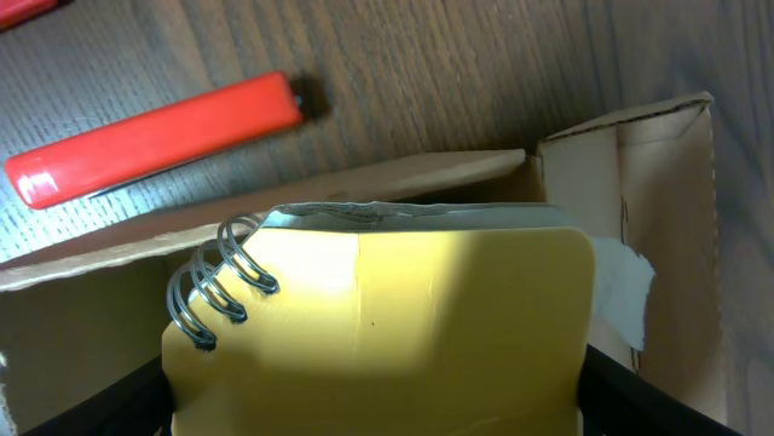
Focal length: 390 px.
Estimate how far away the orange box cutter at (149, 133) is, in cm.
13.4
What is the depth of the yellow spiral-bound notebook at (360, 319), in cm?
7.1
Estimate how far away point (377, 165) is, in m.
0.19
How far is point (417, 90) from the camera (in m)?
0.19
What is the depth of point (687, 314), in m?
0.21
